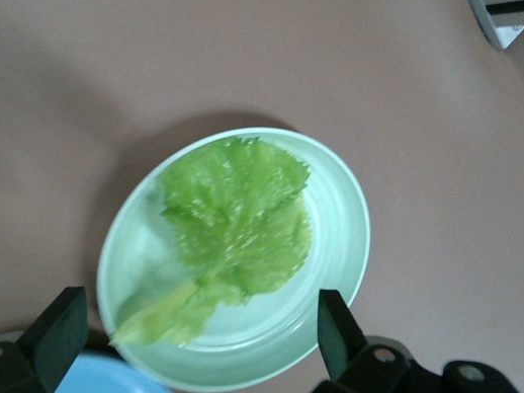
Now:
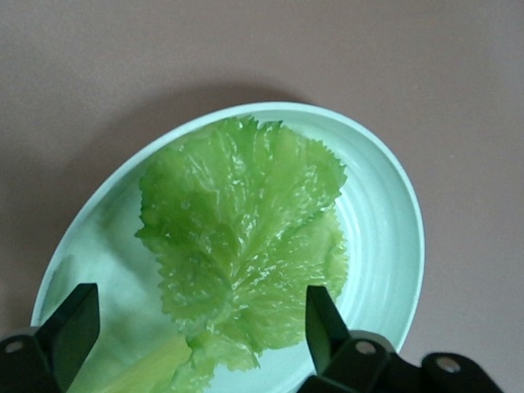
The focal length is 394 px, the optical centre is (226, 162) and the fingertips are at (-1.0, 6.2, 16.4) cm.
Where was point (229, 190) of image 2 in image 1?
[221, 185]
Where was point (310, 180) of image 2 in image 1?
[277, 178]
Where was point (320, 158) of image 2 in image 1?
[284, 162]
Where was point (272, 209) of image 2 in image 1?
[252, 197]
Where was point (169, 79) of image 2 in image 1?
[185, 109]
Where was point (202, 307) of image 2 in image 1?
[204, 258]
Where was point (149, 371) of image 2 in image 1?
[170, 301]
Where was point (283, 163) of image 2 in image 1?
[259, 166]
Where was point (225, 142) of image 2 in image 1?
[217, 154]
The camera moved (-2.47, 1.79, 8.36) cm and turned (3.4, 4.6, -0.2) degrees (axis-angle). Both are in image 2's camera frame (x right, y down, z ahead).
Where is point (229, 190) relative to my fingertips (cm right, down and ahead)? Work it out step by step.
Same point in image 1: (221, 185)
Lens distortion: small
Without the rotation = (221, 185) rotated by (-3.4, -4.6, 0.2) degrees = (189, 209)
Disparity in x = 189 − 229 = -40 px
Pixels from centre = 189 − 226 = -37 px
Depth = (focal length × move right − pixels from centre × move ahead) ÷ disparity = (394 × (-2.47) − (-37) × 8.36) ÷ (-40) = (-973.18 − (-309.32)) ÷ (-40) = -663.86 ÷ (-40) = 16.6 cm
Right of the camera = (x − centre x) × depth ÷ focal length = (229 − 226) × 16.6 ÷ 394 = 0.1 cm
Down from the camera = (y − centre y) × depth ÷ focal length = (190 − 162) × 16.6 ÷ 394 = 1.2 cm
From the fingertips = (right, down, depth) − fingertips = (0.1, 1.2, 16.6) − (-1.0, 6.2, 16.4) = (1.1, -5.0, 0.2) cm
Between the fingers? no
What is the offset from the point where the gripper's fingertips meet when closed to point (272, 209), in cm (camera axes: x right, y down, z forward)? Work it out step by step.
Same point in image 1: (252, 197)
Lens distortion: small
Without the rotation = (252, 197) rotated by (-3.4, -4.6, 0.2) degrees = (220, 221)
Disparity in x = 220 − 272 = -52 px
Pixels from centre = 220 − 226 = -6 px
Depth = (focal length × move right − pixels from centre × move ahead) ÷ disparity = (394 × (-2.47) − (-6) × 8.36) ÷ (-52) = (-973.18 − (-50.16)) ÷ (-52) = -923.02 ÷ (-52) = 17.8 cm
Right of the camera = (x − centre x) × depth ÷ focal length = (272 − 226) × 17.8 ÷ 394 = 2.1 cm
Down from the camera = (y − centre y) × depth ÷ focal length = (209 − 162) × 17.8 ÷ 394 = 2.1 cm
From the fingertips = (right, down, depth) − fingertips = (2.1, 2.1, 17.8) − (-1.0, 6.2, 16.4) = (3.1, -4.1, 1.4) cm
Between the fingers? no
